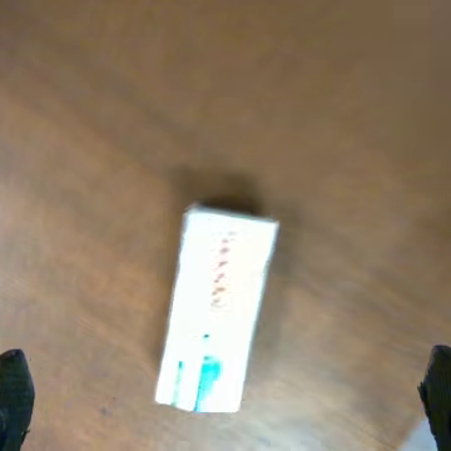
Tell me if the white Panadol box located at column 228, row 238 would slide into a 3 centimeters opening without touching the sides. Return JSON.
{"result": false}

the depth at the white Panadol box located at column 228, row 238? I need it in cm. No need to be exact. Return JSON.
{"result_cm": 23}

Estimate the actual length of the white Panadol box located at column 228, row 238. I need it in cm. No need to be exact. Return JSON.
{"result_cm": 12}

